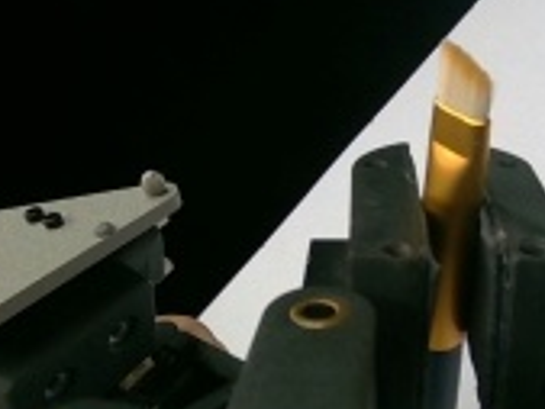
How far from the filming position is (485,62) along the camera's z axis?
0.465 metres

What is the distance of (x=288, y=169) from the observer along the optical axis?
4.373 feet

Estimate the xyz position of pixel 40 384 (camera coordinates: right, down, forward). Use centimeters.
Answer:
(-4.9, 3.8, 16.2)

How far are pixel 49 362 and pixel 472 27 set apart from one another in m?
0.443

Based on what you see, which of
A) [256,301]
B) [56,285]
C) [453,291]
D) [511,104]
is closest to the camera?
[453,291]

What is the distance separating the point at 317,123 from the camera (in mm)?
1330

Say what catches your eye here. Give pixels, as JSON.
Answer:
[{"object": "pale angled bristles", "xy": [465, 78]}]

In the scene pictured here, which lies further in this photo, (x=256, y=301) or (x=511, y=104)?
(x=256, y=301)

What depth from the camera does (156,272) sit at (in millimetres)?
184

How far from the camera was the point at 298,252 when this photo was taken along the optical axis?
0.484 metres

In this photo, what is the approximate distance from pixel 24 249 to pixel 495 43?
395mm

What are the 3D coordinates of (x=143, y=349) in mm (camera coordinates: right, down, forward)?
(-32, 37, 191)

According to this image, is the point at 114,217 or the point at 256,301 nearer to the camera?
the point at 114,217

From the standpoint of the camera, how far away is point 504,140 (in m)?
0.384

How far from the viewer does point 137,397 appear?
19.3cm

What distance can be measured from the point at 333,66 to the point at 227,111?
0.220m

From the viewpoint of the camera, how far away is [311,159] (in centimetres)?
134.2

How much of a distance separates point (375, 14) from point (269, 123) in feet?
0.968
